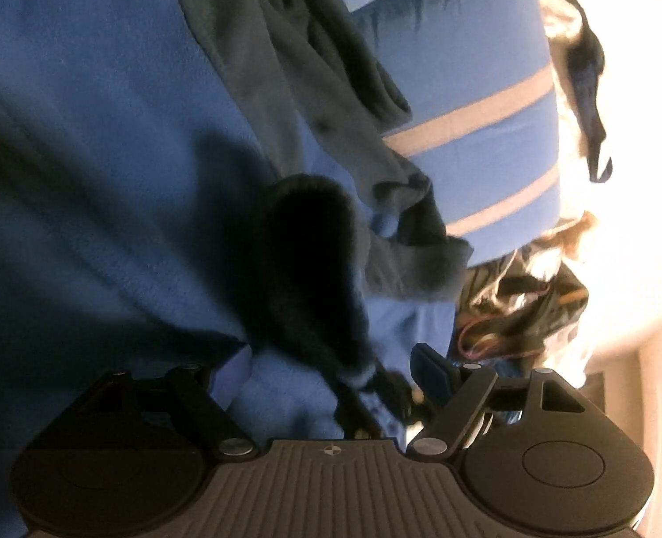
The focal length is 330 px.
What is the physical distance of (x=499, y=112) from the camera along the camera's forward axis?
38.3 cm

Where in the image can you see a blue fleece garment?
[109, 178]

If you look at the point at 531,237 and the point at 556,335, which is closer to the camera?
the point at 531,237

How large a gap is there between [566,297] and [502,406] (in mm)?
1105

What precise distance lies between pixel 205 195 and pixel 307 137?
0.499 ft

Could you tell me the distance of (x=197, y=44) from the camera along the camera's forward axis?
0.422 ft

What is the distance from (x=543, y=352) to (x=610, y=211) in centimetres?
62.4

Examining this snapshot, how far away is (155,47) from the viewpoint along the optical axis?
0.105 metres

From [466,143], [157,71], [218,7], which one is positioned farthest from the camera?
[466,143]

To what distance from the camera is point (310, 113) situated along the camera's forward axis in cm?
26.4

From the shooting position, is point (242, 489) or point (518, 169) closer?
point (242, 489)

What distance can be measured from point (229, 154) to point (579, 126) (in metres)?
0.706

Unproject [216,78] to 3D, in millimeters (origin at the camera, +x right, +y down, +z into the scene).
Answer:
(-59, -99, 143)

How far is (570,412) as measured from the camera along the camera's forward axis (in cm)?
6.1

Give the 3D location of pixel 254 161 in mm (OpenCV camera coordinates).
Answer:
(-42, -58, 170)

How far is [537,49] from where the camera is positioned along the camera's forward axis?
0.313 meters

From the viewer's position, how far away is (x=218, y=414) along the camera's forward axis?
7.1cm

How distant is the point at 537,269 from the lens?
69.9 centimetres
